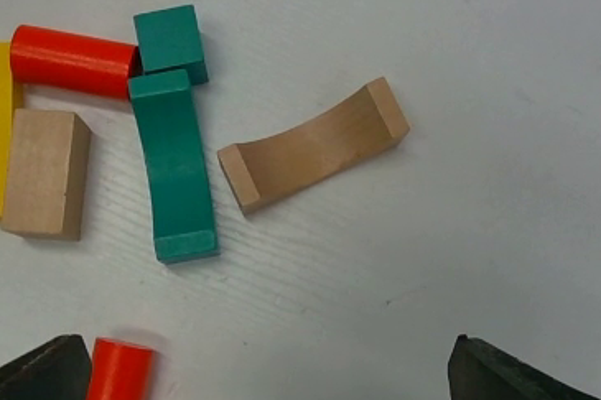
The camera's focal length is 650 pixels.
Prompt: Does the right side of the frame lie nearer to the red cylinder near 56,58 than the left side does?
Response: No

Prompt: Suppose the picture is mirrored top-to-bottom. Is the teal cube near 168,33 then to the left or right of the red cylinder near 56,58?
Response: Right

